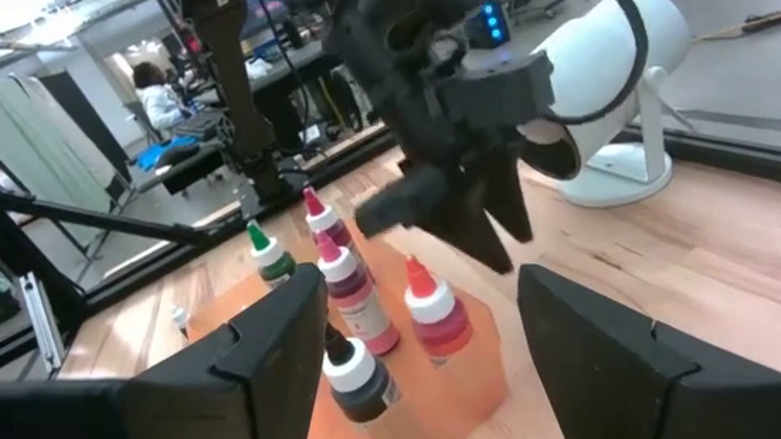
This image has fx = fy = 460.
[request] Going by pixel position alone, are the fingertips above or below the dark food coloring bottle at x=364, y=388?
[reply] In the image, the fingertips are above the dark food coloring bottle at x=364, y=388.
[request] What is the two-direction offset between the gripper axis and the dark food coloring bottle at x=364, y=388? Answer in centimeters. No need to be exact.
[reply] The gripper should go 2 centimeters left and 13 centimeters down.
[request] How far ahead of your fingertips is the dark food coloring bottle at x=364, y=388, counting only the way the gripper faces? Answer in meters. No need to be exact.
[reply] About 0.10 meters, forward only.
